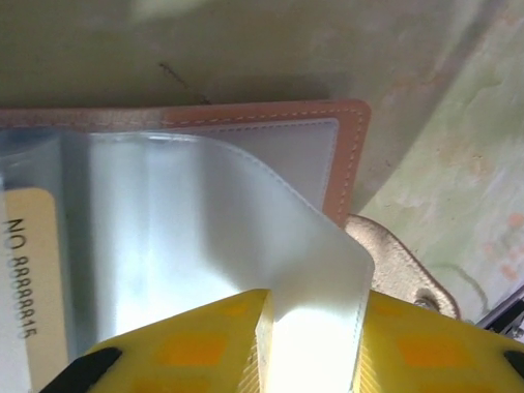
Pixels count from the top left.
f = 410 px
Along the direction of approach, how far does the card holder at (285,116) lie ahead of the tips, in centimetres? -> ~1.9 centimetres.
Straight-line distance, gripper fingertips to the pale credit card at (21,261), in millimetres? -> ~57 millimetres.
